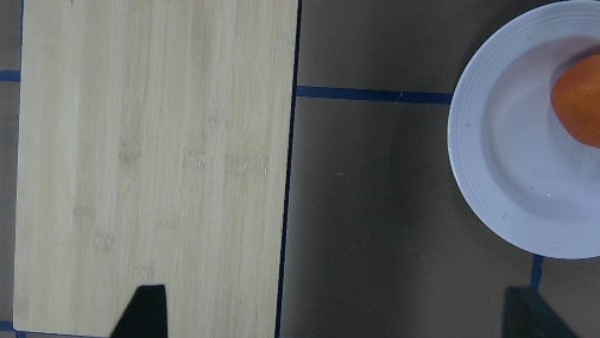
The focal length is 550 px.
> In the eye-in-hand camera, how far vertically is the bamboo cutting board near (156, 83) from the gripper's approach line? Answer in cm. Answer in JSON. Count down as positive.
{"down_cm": -4.0}
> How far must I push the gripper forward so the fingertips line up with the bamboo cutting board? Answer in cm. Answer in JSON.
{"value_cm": 34.1}
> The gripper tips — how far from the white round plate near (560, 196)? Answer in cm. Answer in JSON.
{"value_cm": 41.4}
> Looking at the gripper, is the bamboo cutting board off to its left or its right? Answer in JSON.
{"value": "left"}
